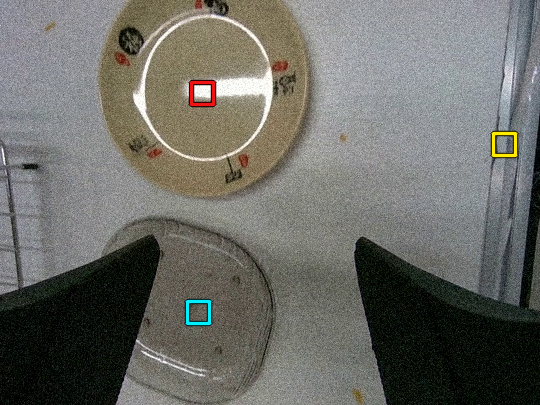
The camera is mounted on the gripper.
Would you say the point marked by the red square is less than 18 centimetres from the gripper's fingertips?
Yes.
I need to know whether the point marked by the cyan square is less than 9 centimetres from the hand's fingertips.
No.
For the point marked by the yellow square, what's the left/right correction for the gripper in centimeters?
Close to 15.4 centimetres to the right.
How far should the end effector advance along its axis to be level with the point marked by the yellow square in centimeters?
The point marked by the yellow square is 8.1 centimetres ahead.
